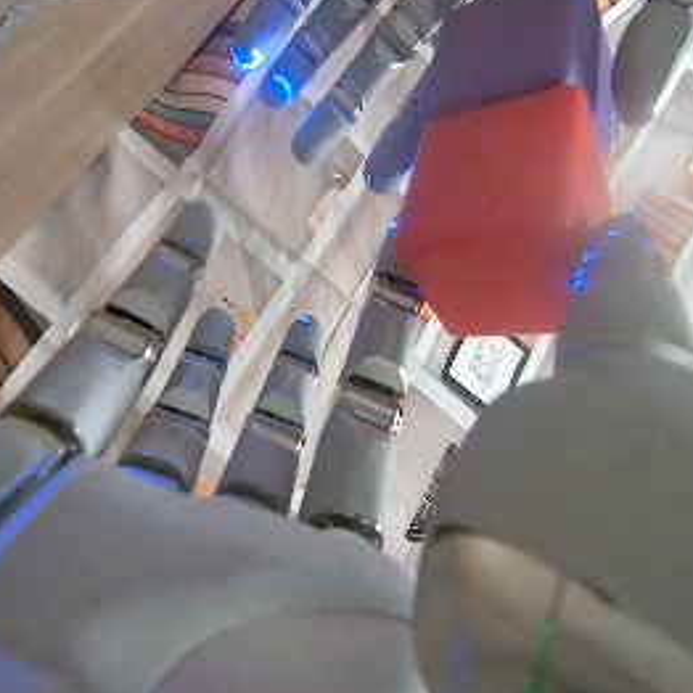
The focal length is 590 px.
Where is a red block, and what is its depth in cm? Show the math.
Position in the image: (503, 202)
Opposite edges: (398, 242), (610, 197)
Size in pixels = sqrt((610 - 398)**2 + (242 - 197)**2) = 217 px
Actual size ~ 4.5 cm
Distance from the camera = focal length * actual size / size in pixels = 590 * 4.5 / 217 = 12.2 cm
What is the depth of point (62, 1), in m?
0.331
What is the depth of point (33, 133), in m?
0.415
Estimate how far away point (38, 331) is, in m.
0.524
